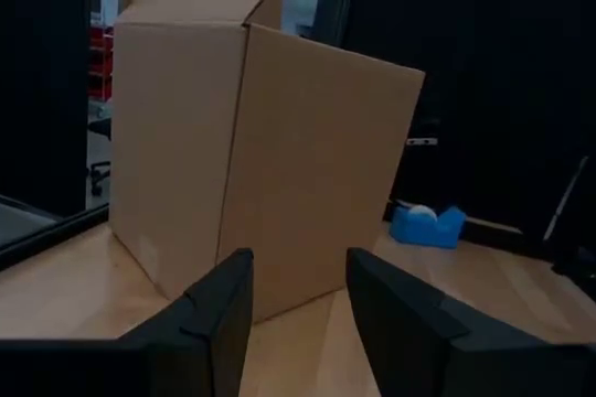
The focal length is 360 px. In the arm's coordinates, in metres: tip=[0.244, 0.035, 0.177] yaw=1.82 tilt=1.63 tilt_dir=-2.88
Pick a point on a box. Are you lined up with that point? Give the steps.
Box: at (264, 116)
Going straight down, the gripper lands: below the image
Gap right in the image: about -0.018 m
Gap up in the image: about 0.168 m
Image right, in the arm's axes = (cos(yaw), sin(yaw)) = (cos(1.82), sin(1.82)) = (-0.247, 0.969)
Image up, in the arm's axes = (-sin(yaw), cos(yaw)) = (-0.969, -0.247)
Move = gap right * image right + gap up * image up = -0.018 * (-0.247, 0.969) + 0.168 * (-0.969, -0.247) = (-0.158, -0.059) m
Goal = tip + move = (0.244, 0.035) + (-0.158, -0.059) = (0.086, -0.024) m
Length of the move = sqrt((-0.158)^2 + (-0.059)^2) = 0.169 m
Lined up (within 0.02 m)? 0.169 >= 0.02, so no
